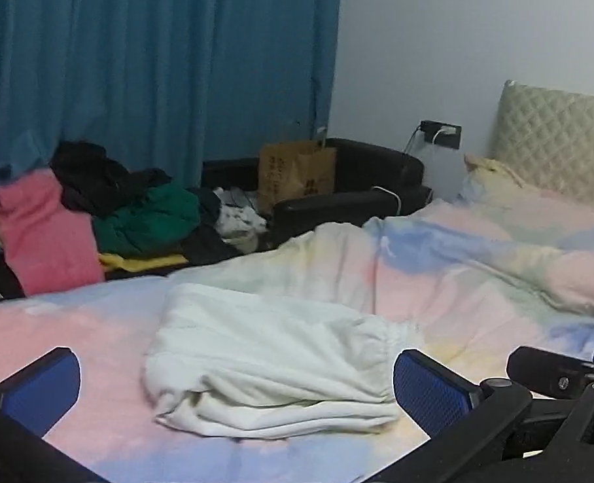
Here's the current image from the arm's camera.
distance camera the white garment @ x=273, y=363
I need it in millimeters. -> 636
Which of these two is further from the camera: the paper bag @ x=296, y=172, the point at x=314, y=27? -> point at x=314, y=27
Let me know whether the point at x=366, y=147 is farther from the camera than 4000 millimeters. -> nope
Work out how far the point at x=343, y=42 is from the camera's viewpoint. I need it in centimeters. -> 232.9
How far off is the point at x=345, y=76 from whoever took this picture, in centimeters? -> 236.4
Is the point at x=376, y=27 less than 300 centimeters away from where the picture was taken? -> yep
